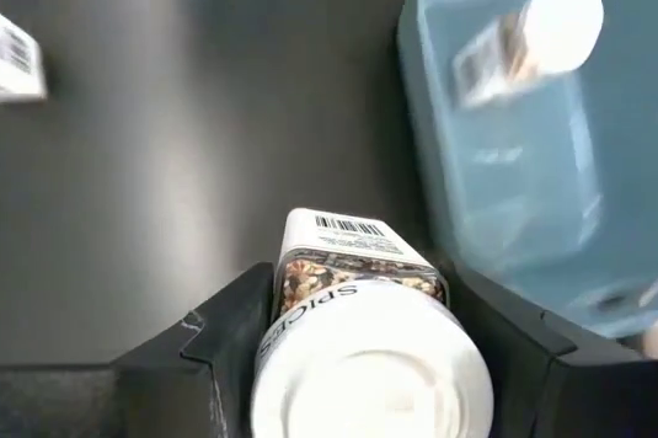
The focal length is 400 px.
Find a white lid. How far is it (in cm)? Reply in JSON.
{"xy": [562, 26], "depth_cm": 23.1}
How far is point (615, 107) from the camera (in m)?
0.32
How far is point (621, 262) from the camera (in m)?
0.31
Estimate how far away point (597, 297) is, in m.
0.27
